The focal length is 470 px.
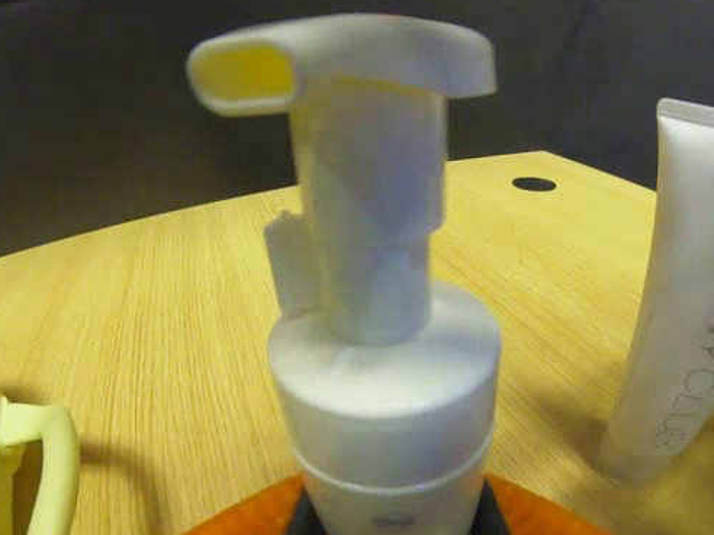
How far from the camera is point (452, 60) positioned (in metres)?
0.061

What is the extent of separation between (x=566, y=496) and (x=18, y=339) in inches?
16.94

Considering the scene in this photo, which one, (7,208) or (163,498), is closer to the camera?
(163,498)

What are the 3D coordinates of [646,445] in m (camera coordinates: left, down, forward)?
(-0.119, 0.084, 0.152)

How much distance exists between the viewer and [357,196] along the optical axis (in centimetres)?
6.9

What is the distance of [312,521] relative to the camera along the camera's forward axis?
0.111 m

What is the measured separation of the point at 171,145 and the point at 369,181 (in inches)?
19.30

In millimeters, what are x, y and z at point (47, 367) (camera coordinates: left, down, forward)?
(240, 82, 291)

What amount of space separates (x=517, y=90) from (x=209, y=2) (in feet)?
1.492

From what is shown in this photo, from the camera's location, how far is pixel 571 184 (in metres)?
0.552

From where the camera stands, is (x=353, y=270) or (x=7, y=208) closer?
(x=353, y=270)

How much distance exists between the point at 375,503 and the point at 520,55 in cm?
68.8

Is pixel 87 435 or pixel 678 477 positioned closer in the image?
pixel 678 477

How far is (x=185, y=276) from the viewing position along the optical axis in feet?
1.307

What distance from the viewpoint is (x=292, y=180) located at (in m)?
0.579

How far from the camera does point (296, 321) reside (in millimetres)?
93

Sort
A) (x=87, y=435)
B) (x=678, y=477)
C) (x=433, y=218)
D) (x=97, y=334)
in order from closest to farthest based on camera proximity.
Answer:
(x=433, y=218) < (x=678, y=477) < (x=87, y=435) < (x=97, y=334)

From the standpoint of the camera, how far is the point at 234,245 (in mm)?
445

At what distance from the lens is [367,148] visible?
65mm

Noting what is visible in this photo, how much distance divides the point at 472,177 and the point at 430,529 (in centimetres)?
55.1

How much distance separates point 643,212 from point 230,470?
511 millimetres

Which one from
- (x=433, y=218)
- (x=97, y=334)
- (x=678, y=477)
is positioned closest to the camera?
(x=433, y=218)

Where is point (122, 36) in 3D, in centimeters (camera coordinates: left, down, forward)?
(25.1, -27.5, 38.6)
